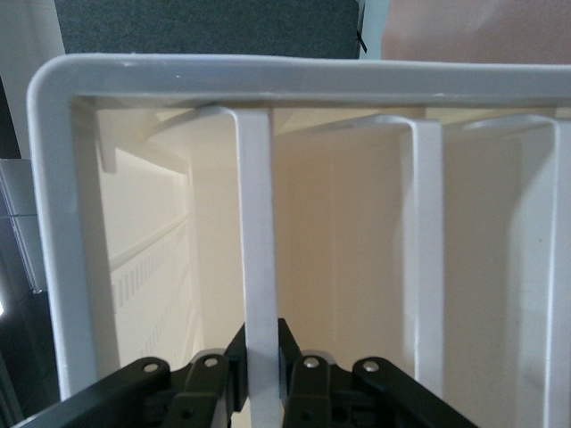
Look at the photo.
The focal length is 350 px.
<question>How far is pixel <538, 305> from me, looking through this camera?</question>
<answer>Roughly 16.5 cm.</answer>
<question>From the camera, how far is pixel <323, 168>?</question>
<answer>About 23.9 cm.</answer>
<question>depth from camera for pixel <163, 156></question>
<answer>That's 23.5 cm.</answer>
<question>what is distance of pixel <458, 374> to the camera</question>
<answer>I'd say 21.8 cm.</answer>
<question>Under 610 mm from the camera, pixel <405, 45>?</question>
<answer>Yes</answer>
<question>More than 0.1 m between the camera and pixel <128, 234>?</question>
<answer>Yes</answer>
